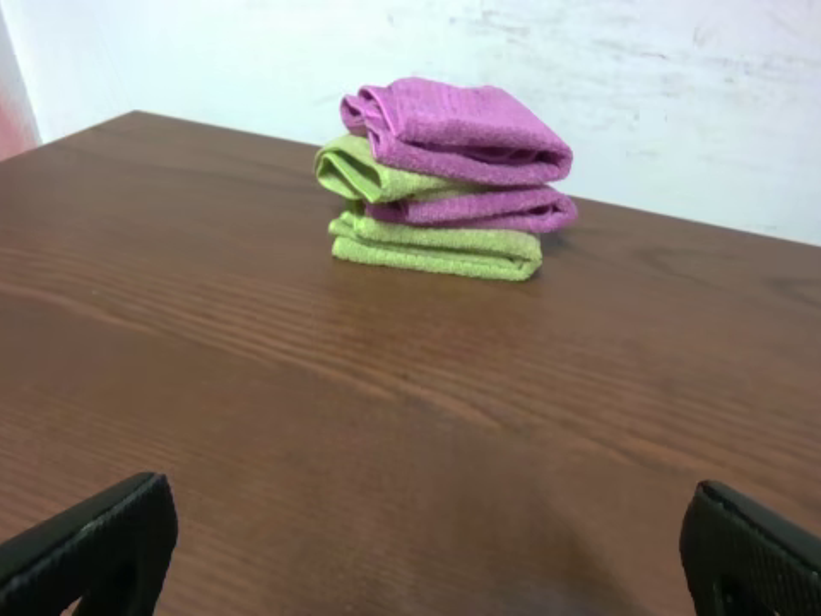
gripper lateral delta to the light-green cloth @ (479, 254) (mm)	right by 41
the purple cloth @ (460, 134) distance from fingertips (mm)	314
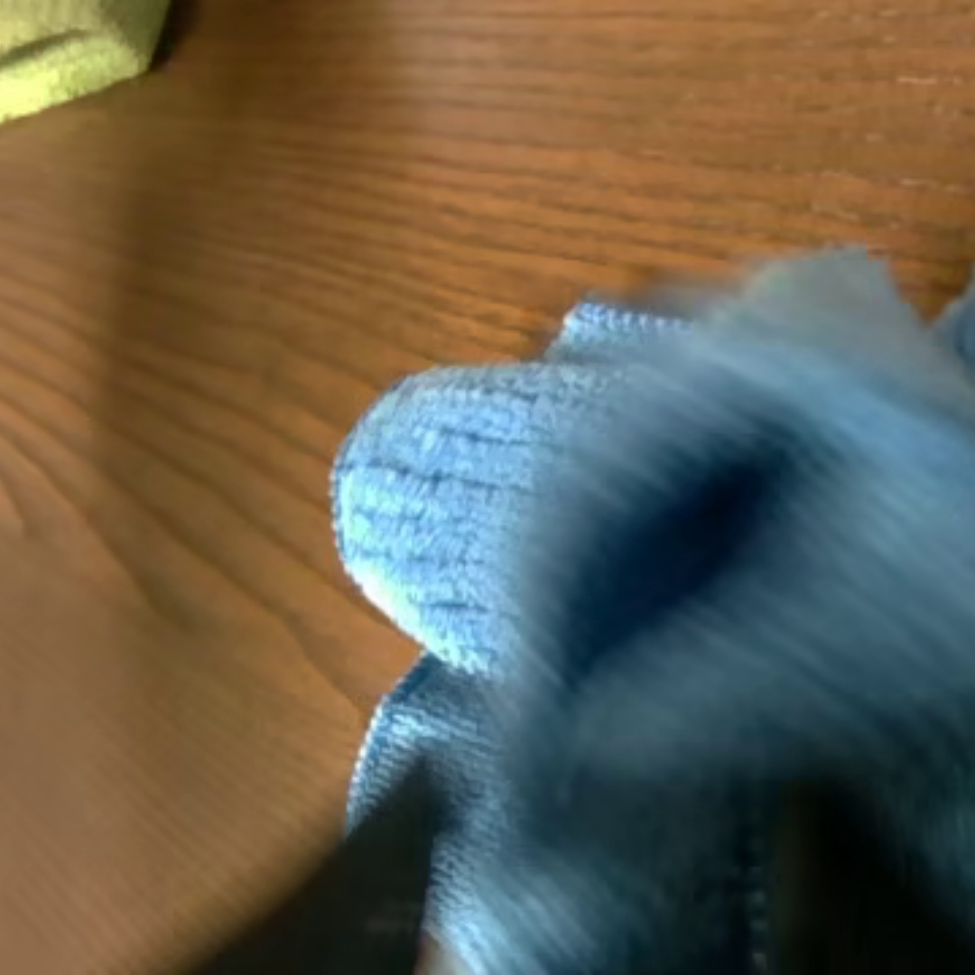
gripper lateral delta to the light-green cloth @ (25, 55) (mm)	left by 191
